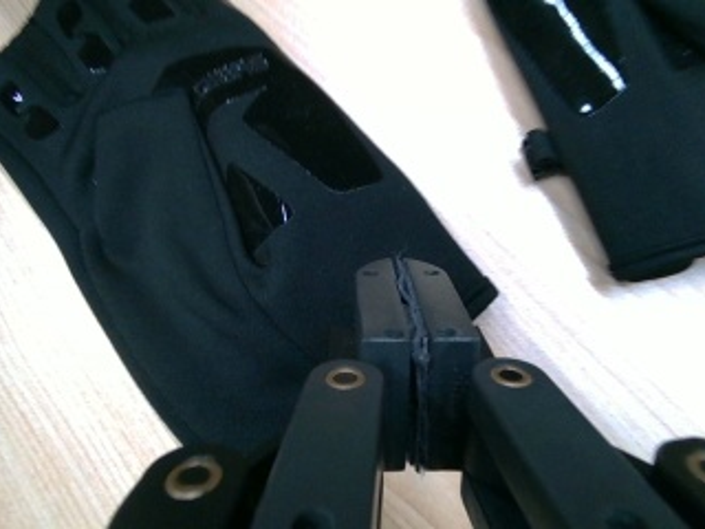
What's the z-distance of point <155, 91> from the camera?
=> That's 15.2 centimeters.
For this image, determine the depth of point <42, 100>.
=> It's 16.0 centimeters away.
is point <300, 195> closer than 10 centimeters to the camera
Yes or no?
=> no
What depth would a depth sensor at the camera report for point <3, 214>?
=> Roughly 16.6 centimeters from the viewpoint.
